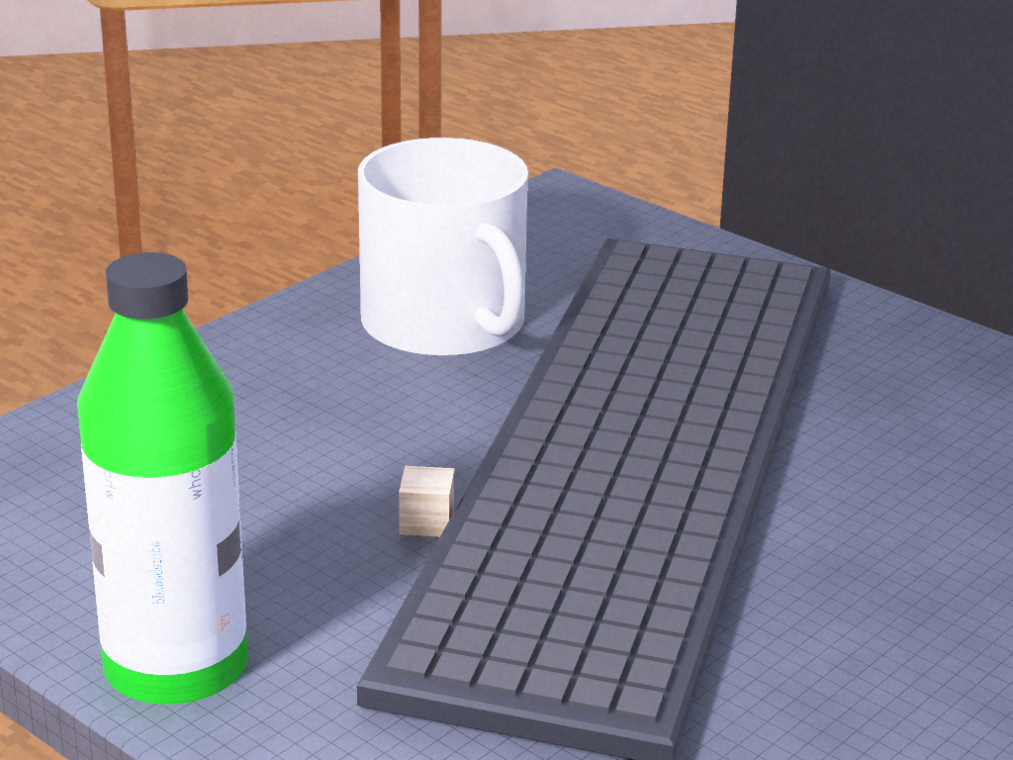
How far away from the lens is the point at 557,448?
3.259ft

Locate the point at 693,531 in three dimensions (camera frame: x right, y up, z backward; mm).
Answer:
(84, -68, -933)

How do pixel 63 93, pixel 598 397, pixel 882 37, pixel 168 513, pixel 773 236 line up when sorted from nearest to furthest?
pixel 168 513
pixel 598 397
pixel 882 37
pixel 773 236
pixel 63 93

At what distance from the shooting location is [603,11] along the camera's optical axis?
366.4 cm

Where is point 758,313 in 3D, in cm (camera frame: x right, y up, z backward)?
(13.5, 3.6, -111.8)

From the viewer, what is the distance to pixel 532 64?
351.7 cm

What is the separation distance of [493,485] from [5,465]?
0.781 feet

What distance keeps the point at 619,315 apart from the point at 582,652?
29.6 centimetres

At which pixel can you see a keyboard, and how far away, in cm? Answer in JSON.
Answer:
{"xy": [608, 509], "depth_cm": 94.8}

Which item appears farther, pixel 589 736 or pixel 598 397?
pixel 598 397

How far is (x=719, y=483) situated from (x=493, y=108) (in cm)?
242.9

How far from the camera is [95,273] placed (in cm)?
281.3

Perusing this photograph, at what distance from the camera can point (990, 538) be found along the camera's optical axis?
37.93 inches

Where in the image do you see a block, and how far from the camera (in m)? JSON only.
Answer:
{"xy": [425, 500], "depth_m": 0.948}

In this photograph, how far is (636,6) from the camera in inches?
144.50

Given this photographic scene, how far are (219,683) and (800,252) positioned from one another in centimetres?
73.6

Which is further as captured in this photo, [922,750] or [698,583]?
[698,583]

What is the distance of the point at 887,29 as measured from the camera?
136.1 centimetres

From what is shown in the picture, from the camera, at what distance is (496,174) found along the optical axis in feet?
3.733
